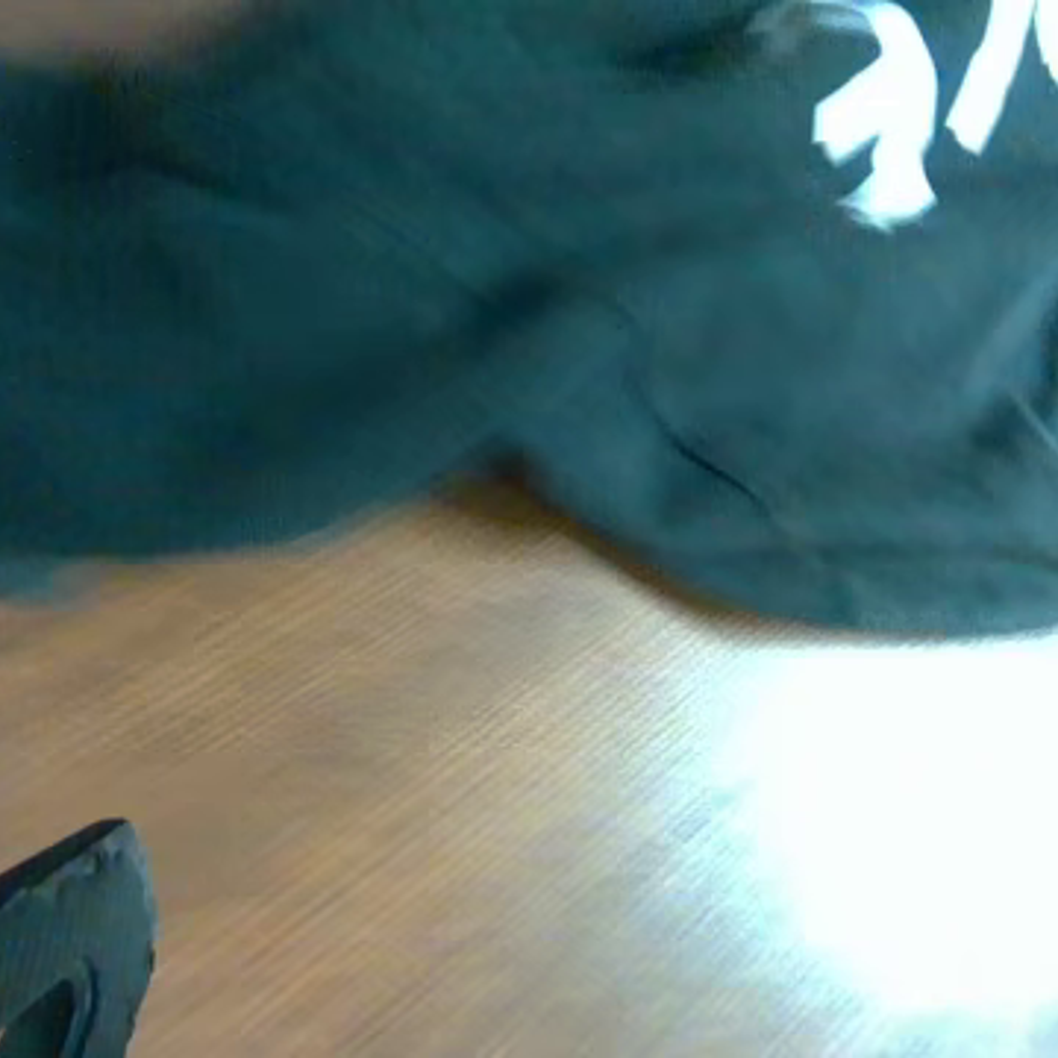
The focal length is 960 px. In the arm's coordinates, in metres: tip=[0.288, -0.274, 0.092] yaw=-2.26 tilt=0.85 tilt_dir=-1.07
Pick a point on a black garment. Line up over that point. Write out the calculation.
Black garment: at (360, 260)
Where the gripper would land: (403, 853)
Error right in the image: about -0.023 m
Error up in the image: about 0.110 m
Image right, in the arm's axes = (cos(yaw), sin(yaw)) = (cos(-2.26), sin(-2.26)) = (-0.636, -0.772)
Image up, in the arm's axes = (-sin(yaw), cos(yaw)) = (0.772, -0.636)
Move = error right * image right + error up * image up = -0.023 * (-0.636, -0.772) + 0.110 * (0.772, -0.636) = (0.100, -0.052) m
Target = tip + move = (0.288, -0.274) + (0.100, -0.052) = (0.388, -0.326) m
Distance to move = sqrt(0.100^2 + (-0.052)^2) = 0.113 m
Lined up to begin with (within 0.02 m)? 0.113 >= 0.02, so no
